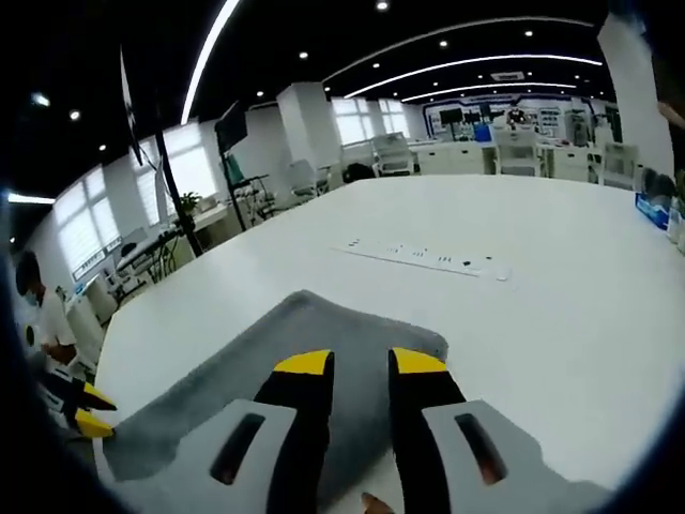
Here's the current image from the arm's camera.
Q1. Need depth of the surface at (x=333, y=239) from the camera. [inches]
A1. 17.6 in

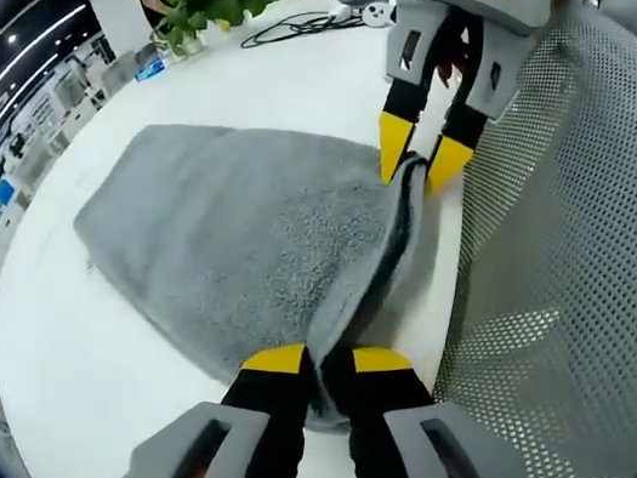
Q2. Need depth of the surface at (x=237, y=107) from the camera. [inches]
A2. 11.1 in

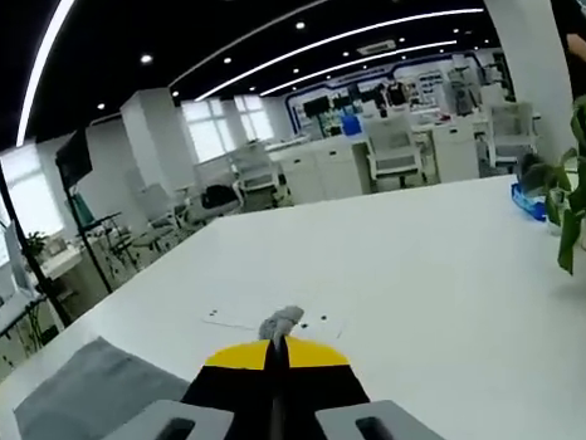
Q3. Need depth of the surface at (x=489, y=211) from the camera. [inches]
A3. 20.1 in

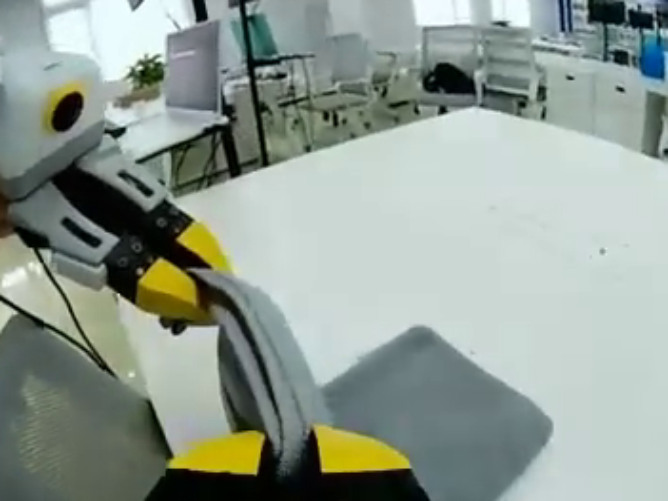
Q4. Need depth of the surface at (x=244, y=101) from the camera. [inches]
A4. 92.6 in

